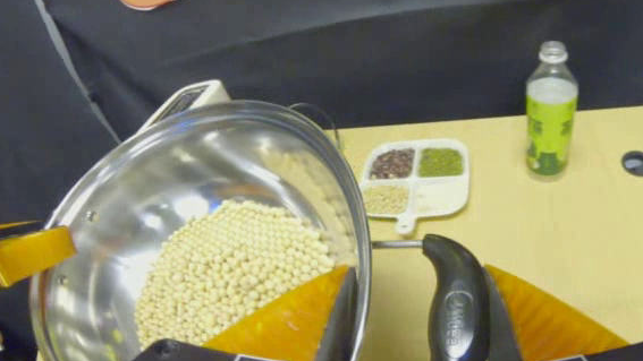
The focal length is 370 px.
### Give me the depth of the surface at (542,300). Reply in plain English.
Maybe 10.3 cm.

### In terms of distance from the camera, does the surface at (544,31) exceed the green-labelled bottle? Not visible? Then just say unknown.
Yes.

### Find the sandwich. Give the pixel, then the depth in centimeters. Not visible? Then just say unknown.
unknown

